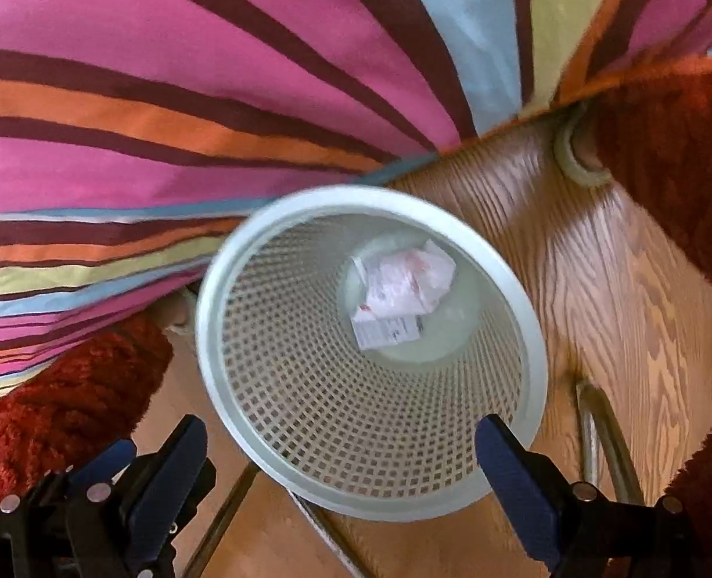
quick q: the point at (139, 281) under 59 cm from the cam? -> yes
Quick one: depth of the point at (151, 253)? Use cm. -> about 19.5 cm
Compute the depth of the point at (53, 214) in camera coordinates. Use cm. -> about 10.0 cm
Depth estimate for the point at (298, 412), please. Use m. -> about 0.319 m
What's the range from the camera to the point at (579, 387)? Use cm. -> about 37.5 cm
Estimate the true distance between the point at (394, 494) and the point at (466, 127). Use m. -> about 0.271 m
